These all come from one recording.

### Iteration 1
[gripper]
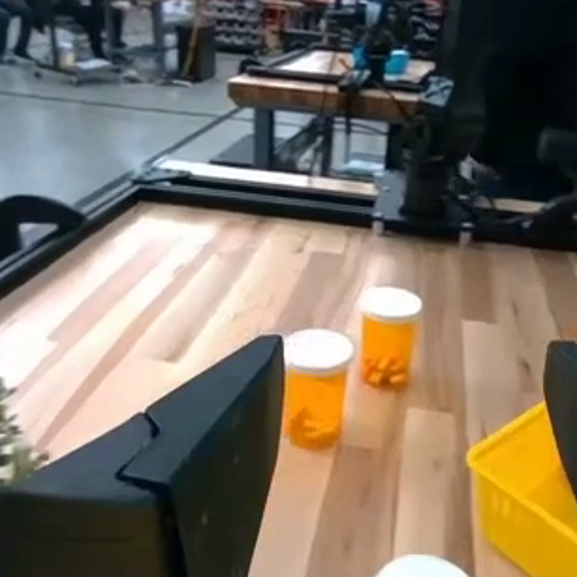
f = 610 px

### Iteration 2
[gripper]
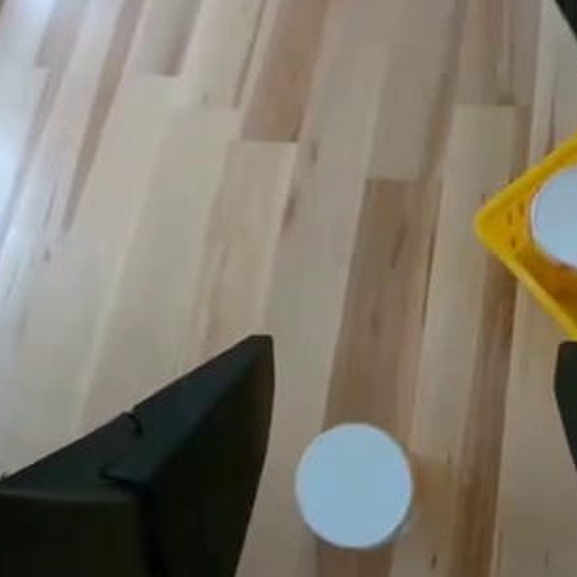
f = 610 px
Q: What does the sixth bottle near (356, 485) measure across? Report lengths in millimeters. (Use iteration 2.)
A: 45 millimeters
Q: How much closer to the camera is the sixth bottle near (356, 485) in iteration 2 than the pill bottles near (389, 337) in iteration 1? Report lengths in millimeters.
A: 218 millimeters
